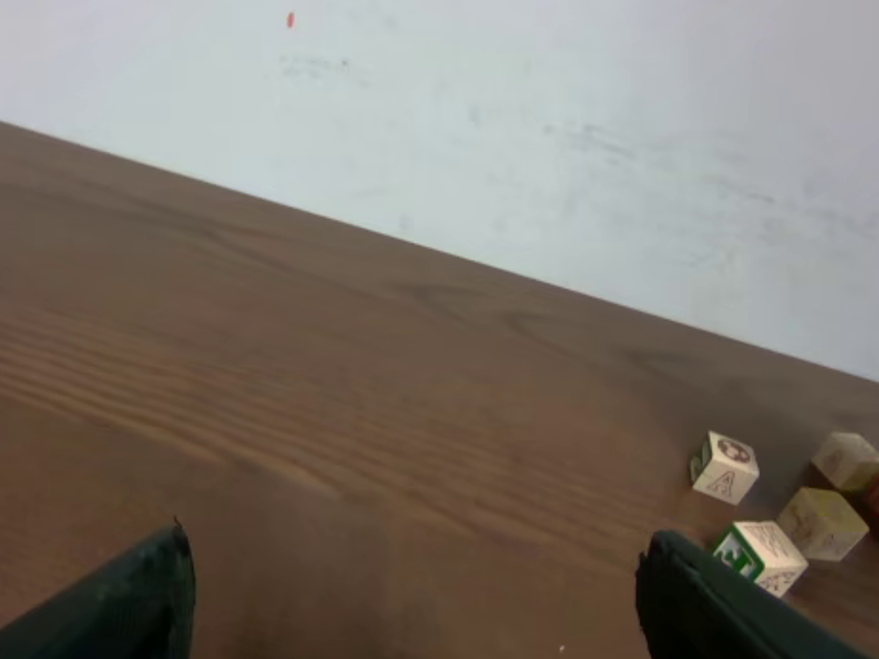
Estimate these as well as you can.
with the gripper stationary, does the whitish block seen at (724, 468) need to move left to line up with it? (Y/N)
Y
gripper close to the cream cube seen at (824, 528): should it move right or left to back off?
Left
